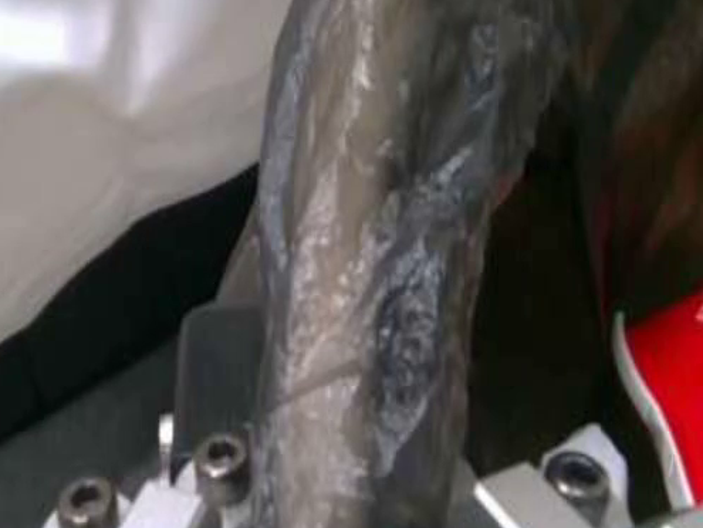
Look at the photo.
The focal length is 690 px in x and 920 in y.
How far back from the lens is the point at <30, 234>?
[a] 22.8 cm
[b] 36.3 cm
[a]

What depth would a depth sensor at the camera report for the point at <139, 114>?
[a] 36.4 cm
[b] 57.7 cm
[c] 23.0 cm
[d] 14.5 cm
[c]

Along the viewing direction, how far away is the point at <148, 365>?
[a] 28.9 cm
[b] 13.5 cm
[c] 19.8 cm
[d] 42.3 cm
[d]

